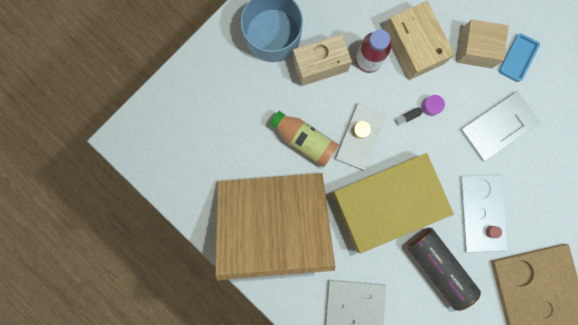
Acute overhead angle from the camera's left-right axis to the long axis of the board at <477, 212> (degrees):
88
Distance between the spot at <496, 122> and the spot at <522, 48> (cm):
14
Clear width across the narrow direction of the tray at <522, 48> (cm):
3
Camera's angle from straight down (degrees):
5
